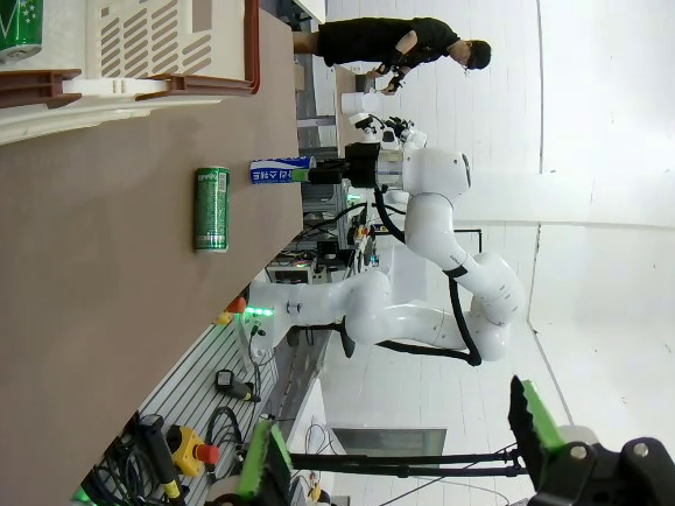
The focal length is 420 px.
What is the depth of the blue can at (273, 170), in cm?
86.1
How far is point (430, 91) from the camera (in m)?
3.665
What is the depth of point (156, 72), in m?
0.339
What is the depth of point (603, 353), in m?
3.723
